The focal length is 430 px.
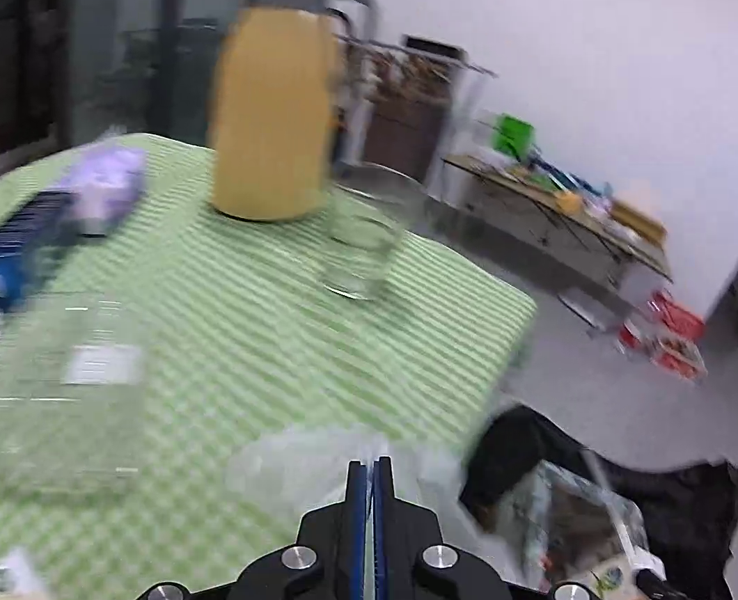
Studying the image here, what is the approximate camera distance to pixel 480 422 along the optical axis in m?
0.320

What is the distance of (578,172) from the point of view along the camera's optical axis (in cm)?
202.2

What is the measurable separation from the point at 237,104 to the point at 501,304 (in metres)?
0.354

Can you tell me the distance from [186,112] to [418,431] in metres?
2.569

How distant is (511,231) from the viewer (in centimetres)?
235.9

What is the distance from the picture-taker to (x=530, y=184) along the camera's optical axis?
1.883m

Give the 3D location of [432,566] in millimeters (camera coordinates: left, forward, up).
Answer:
(-12, 68, -49)

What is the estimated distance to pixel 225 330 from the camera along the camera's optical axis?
0.319 m

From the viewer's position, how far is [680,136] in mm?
1622

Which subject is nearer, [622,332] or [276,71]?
[276,71]

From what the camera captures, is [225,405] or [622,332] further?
[622,332]

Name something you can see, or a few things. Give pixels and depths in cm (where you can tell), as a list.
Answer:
- blue box (17, 246): 27.0 cm
- crumpled clear plastic bag (296, 463)
- yellow jug (275, 107): 41.2 cm
- worktop (247, 344): 31.1 cm
- purple packet (104, 184): 37.9 cm
- clear plastic jar (59, 385)

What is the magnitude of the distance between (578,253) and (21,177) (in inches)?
94.02

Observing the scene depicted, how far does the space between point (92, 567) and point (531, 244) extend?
246.4 cm

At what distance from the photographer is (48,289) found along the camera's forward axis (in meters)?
0.317

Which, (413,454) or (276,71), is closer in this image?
(413,454)

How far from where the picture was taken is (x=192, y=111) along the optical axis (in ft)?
7.434

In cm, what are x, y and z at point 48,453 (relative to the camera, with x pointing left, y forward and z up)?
(20.0, 19.8, -8.6)
